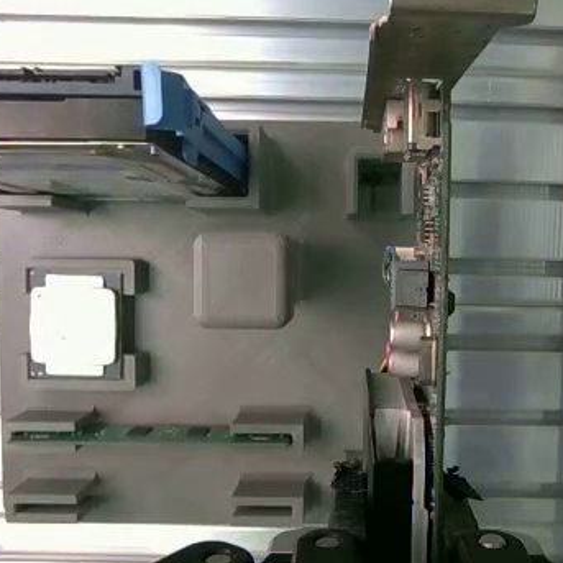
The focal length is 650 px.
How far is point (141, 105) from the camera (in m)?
0.178
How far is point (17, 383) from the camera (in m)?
0.330
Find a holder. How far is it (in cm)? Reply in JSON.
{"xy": [240, 279], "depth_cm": 19.2}
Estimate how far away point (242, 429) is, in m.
0.313
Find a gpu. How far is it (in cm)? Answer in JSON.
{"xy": [422, 306], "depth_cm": 14.4}
